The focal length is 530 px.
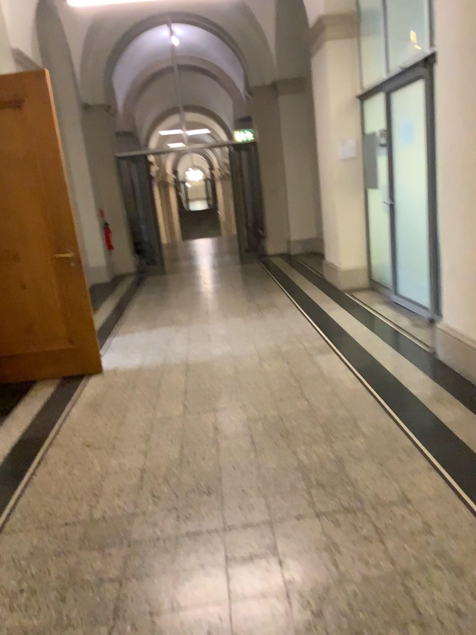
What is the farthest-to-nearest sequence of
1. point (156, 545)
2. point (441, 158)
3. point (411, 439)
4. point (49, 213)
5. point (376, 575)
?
1. point (49, 213)
2. point (441, 158)
3. point (411, 439)
4. point (156, 545)
5. point (376, 575)

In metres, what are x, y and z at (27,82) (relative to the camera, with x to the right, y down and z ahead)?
(-1.58, -1.74, 3.93)

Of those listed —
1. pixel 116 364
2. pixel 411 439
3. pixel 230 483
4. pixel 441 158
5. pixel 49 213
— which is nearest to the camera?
pixel 230 483

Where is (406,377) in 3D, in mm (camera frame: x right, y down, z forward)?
(1138, 417, 3578)

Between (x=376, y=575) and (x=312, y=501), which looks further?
(x=312, y=501)

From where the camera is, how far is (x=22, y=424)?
11.6ft

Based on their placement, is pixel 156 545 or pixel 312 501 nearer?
pixel 156 545

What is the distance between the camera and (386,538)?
6.74 ft

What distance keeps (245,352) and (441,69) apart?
252 cm

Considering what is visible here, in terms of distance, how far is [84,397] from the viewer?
3924mm

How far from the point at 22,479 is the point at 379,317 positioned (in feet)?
11.2

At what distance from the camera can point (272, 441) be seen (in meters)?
2.92

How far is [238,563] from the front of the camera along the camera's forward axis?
6.59 feet

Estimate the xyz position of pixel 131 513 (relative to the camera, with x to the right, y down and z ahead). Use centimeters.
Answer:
(-49, 90, 239)

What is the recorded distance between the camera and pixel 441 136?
330 cm

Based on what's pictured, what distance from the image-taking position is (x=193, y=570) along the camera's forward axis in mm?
1997

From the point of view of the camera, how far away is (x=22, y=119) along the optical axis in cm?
395

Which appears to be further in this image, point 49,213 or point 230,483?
point 49,213

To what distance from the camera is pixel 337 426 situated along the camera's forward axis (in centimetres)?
301

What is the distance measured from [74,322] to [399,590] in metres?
3.25

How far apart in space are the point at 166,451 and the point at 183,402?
70 centimetres

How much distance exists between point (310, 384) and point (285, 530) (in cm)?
159

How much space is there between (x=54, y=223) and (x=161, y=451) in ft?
7.03
